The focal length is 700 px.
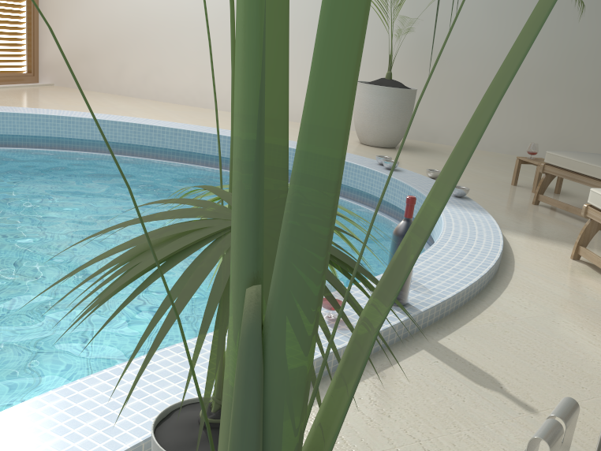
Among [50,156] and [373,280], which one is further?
[50,156]

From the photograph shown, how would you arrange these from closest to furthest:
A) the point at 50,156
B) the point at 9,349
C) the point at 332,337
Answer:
the point at 332,337
the point at 9,349
the point at 50,156

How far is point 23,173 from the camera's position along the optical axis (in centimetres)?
563

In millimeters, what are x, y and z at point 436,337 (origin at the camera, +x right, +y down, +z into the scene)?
(530, 435, 2695)

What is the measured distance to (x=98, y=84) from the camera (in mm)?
9439

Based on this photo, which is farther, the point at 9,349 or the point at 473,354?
the point at 9,349

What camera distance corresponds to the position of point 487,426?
2.07 m

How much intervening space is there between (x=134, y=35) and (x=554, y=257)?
679cm

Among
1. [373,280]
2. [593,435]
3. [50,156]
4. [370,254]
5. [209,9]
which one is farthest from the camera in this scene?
[209,9]

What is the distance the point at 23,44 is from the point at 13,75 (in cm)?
65

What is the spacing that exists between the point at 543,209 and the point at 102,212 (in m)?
3.26

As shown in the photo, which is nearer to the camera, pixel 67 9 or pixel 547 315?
pixel 547 315

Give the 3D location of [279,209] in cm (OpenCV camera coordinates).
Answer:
(-1, -1, 34)

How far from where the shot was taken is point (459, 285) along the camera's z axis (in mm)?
3091

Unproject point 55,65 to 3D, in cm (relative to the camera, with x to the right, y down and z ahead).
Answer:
(-327, -213, 954)

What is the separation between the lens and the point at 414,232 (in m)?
0.33

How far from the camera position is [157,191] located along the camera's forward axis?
18.3 ft

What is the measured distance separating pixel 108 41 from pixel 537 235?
6.70 metres

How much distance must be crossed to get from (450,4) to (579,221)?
391 cm

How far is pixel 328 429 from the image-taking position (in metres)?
0.34

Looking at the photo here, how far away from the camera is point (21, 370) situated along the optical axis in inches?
103

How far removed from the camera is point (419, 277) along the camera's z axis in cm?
313

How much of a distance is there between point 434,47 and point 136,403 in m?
7.12
